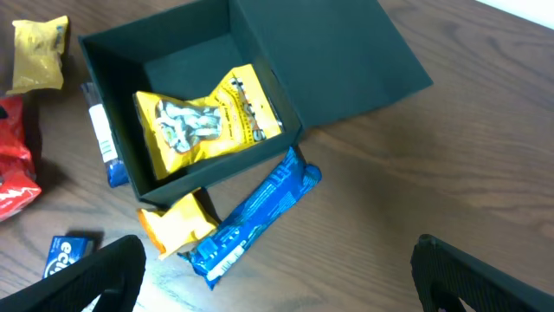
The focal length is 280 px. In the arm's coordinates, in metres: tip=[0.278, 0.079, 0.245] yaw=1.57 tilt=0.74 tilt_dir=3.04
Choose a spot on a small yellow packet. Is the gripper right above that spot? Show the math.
Small yellow packet: at (176, 228)
Where the gripper would land: (256, 247)
Error right in the image ≈ -0.089 m
Error up in the image ≈ 0.020 m
Image right, in the arm's axes = (cos(yaw), sin(yaw)) = (cos(1.57), sin(1.57)) = (0.001, 1.000)
Image up, in the arm's axes = (-sin(yaw), cos(yaw)) = (-1.000, 0.001)
Move = error right × image right + error up × image up = -0.089 × (0.001, 1.000) + 0.020 × (-1.000, 0.001) = (-0.020, -0.089) m
New position = tip + move = (0.278, 0.079) + (-0.020, -0.089) = (0.258, -0.010) m
Length of the move = √((-0.020)² + (-0.089)²) = 0.091 m
Lined up (within 0.02 m)? 0.091 ≥ 0.02, so no
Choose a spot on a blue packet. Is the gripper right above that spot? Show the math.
Blue packet: at (295, 177)
Where the gripper would land: (256, 247)
Error right in the image ≈ 0.041 m
Error up in the image ≈ 0.077 m
Image right, in the arm's axes = (cos(yaw), sin(yaw)) = (cos(1.57), sin(1.57)) = (0.001, 1.000)
Image up, in the arm's axes = (-sin(yaw), cos(yaw)) = (-1.000, 0.001)
Move = error right × image right + error up × image up = 0.041 × (0.001, 1.000) + 0.077 × (-1.000, 0.001) = (-0.077, 0.041) m
New position = tip + move = (0.278, 0.079) + (-0.077, 0.041) = (0.201, 0.120) m
Length of the move = √((-0.077)² + 0.041²) = 0.087 m
Lined up (within 0.02 m)? 0.087 ≥ 0.02, so no
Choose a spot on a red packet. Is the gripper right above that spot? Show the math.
Red packet: at (20, 190)
Where the gripper would land: (256, 247)
Error right in the image ≈ -0.251 m
Error up in the image ≈ 0.056 m
Image right, in the arm's axes = (cos(yaw), sin(yaw)) = (cos(1.57), sin(1.57)) = (0.001, 1.000)
Image up, in the arm's axes = (-sin(yaw), cos(yaw)) = (-1.000, 0.001)
Move = error right × image right + error up × image up = -0.251 × (0.001, 1.000) + 0.056 × (-1.000, 0.001) = (-0.056, -0.251) m
New position = tip + move = (0.278, 0.079) + (-0.056, -0.251) = (0.222, -0.172) m
Length of the move = √((-0.056)² + (-0.251)²) = 0.257 m
Lined up (within 0.02 m)? 0.257 ≥ 0.02, so no
